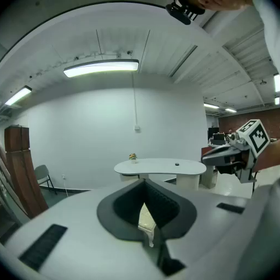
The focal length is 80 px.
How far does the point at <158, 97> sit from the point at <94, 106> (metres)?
1.183 m
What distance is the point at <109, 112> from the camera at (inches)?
52.5 in
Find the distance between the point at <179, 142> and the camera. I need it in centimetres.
158.2 cm
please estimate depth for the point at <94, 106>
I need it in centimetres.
127.7 cm
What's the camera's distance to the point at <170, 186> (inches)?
3.3 in
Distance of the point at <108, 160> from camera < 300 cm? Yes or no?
yes
